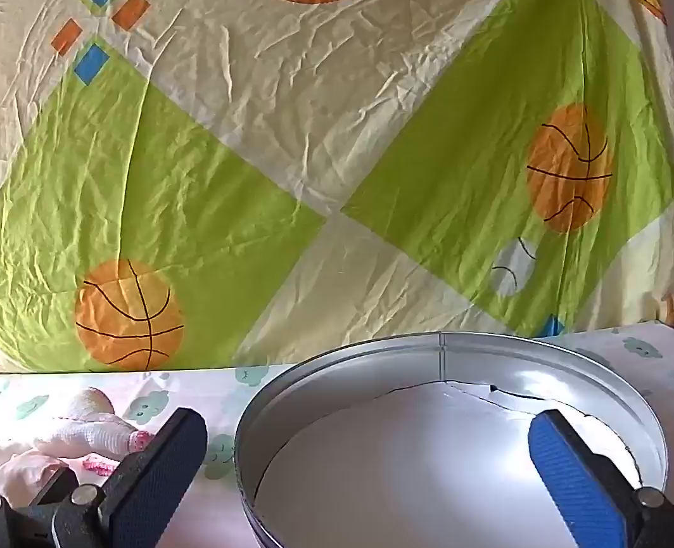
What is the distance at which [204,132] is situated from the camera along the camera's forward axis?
0.357 meters

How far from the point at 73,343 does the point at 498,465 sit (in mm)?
486

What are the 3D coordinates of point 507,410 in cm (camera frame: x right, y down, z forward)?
(14.7, 11.8, 29.8)

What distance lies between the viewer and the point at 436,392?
0.340m

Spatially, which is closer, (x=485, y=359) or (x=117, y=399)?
(x=485, y=359)

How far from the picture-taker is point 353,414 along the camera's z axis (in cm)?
32.5

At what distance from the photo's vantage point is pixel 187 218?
1.237 ft

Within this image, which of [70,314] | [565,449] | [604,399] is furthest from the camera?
[70,314]

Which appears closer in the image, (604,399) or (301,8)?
(604,399)

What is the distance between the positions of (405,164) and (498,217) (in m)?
0.129

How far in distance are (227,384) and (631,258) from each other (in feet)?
1.791

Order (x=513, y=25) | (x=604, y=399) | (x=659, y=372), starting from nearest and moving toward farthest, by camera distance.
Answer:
1. (x=604, y=399)
2. (x=659, y=372)
3. (x=513, y=25)

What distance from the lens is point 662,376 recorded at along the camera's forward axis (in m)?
0.303

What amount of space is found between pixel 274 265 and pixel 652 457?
377 mm

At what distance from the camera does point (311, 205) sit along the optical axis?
1.281ft

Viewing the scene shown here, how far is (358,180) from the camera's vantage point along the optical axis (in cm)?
38.9

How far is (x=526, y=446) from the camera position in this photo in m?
0.249

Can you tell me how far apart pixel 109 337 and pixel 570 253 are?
58.0cm

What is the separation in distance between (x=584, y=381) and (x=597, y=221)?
0.865 feet

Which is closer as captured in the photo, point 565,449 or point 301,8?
point 565,449

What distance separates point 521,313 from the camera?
0.446m

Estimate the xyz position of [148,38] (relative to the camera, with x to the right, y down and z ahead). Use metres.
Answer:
(-0.206, -0.255, 0.327)

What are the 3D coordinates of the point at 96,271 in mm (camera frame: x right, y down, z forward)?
(-274, -7, 381)
